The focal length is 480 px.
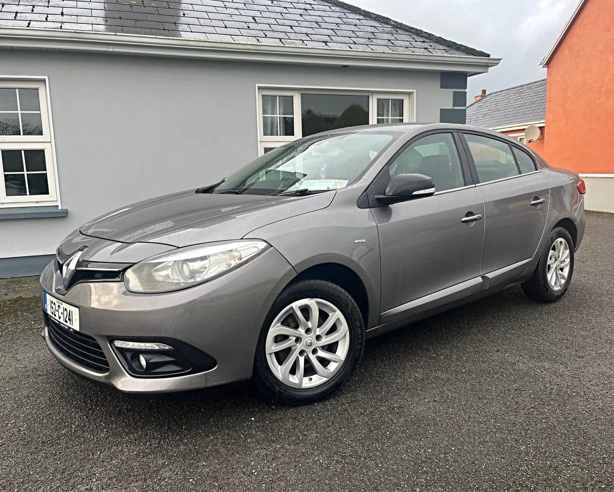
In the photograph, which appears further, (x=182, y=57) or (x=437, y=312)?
(x=182, y=57)

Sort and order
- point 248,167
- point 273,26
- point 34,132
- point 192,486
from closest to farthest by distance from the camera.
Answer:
1. point 192,486
2. point 248,167
3. point 34,132
4. point 273,26

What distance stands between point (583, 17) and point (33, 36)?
1475 centimetres

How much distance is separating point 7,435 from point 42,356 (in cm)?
112

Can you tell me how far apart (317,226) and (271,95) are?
15.6ft

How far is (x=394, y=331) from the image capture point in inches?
149

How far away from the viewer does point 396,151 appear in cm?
313

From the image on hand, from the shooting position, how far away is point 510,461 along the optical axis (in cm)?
213

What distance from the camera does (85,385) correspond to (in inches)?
115

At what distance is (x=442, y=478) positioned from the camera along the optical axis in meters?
2.03

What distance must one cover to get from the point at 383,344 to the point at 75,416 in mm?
2041

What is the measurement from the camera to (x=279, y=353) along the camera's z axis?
8.38ft

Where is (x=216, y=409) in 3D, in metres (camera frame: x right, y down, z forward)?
(-0.49, 0.89, 2.61)

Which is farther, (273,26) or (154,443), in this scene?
(273,26)

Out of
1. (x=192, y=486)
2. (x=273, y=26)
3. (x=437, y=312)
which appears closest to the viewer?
(x=192, y=486)

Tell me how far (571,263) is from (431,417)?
9.06ft

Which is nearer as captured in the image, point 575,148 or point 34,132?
point 34,132

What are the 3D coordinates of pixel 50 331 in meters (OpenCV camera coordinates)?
(-1.45, 0.49, 2.72)

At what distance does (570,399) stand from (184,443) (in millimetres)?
2083

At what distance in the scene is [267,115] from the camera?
22.5 ft

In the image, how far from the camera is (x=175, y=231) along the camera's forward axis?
2.45 m

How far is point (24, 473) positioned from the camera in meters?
2.12

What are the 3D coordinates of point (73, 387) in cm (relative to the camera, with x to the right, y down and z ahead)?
(-142, 86, 291)
